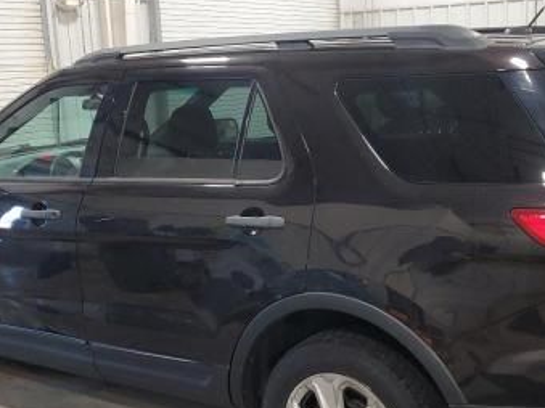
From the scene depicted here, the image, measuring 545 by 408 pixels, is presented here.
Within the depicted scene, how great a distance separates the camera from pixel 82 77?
3304mm

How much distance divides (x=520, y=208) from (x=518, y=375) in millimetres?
479

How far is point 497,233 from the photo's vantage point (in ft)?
7.10

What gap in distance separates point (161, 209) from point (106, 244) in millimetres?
321

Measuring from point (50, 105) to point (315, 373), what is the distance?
1788 millimetres

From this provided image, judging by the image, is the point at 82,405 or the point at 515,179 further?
the point at 82,405

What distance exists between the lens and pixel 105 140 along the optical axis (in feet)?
10.4

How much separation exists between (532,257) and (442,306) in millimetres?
295

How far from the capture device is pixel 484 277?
2.19 m

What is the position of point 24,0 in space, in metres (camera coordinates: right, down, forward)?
(-2.51, -2.06, 8.01)

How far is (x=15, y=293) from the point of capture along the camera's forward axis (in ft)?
11.3

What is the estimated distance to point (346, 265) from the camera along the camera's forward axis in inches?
95.4

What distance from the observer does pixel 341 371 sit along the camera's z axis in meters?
2.48

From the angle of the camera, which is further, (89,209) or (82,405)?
(82,405)

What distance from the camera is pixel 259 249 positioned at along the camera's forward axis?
2621 millimetres

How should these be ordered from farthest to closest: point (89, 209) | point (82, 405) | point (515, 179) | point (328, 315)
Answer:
point (82, 405) > point (89, 209) > point (328, 315) > point (515, 179)

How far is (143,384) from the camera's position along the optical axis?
3084 mm

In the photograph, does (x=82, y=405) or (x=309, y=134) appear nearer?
(x=309, y=134)

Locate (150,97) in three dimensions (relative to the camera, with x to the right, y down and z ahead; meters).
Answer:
(-0.48, -0.42, 3.11)

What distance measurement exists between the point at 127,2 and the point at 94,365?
603cm

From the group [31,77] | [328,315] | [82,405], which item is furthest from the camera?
[31,77]

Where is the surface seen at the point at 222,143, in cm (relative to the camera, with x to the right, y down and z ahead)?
(-18, -22, 284)

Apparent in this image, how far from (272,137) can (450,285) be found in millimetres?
815
